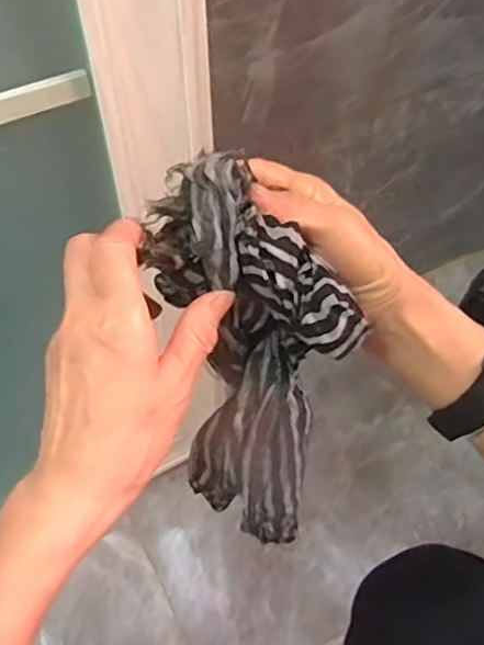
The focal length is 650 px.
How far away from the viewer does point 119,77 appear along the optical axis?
40.1 cm

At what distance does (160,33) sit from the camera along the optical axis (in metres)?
0.392

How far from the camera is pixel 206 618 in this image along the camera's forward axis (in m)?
0.734

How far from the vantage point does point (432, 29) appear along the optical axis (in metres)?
0.674

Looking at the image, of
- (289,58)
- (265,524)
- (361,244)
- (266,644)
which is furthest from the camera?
(266,644)

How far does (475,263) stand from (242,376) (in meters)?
0.810

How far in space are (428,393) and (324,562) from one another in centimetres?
44.5

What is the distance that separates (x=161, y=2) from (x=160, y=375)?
0.725 ft

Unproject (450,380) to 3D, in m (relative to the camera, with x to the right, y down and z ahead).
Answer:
(0.125, 0.035, 0.388)

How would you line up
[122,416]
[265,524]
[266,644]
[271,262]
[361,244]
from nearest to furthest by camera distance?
[122,416]
[271,262]
[361,244]
[265,524]
[266,644]

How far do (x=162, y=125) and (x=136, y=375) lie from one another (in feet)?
0.710

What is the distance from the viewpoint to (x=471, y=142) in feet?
2.711

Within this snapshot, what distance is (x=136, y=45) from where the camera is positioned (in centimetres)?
39.1

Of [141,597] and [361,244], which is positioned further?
[141,597]

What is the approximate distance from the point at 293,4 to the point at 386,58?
148 millimetres

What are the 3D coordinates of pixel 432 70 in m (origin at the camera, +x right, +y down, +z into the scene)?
(0.209, -0.275, 0.722)

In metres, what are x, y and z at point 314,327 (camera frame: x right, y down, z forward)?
(0.035, 0.003, 0.317)

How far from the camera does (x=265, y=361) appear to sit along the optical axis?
0.367 meters

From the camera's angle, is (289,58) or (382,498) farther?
(382,498)

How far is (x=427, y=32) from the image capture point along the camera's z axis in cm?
67.3

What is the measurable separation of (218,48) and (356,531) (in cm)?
57.1

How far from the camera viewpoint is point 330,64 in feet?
2.075

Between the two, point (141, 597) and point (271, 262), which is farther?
point (141, 597)
